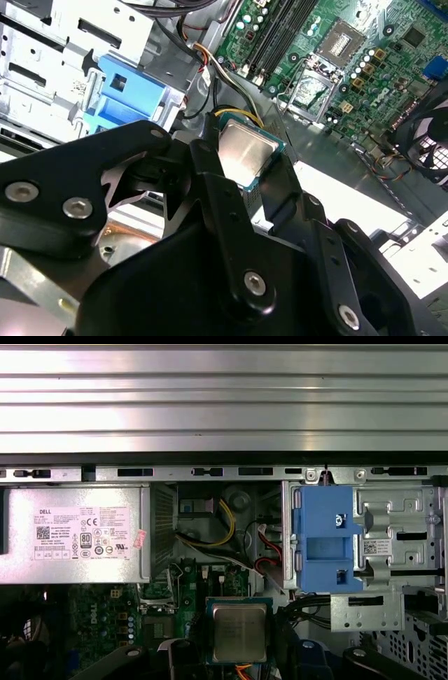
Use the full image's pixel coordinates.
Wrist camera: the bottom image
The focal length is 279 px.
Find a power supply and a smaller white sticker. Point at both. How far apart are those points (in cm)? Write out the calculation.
Power supply: at (77, 533), depth ≈ 22.0 cm
Smaller white sticker: at (378, 547), depth ≈ 22.0 cm
Offset across the image ≈ 24.0 cm
Depth offset = 22.0 − 22.0 = 0.0 cm
Total distance = √(offset across the image² + depth offset²) = √(24.0² + 0.0²) = 24.0 cm
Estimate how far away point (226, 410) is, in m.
0.204
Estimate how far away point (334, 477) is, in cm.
21.7
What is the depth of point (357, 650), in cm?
10.5
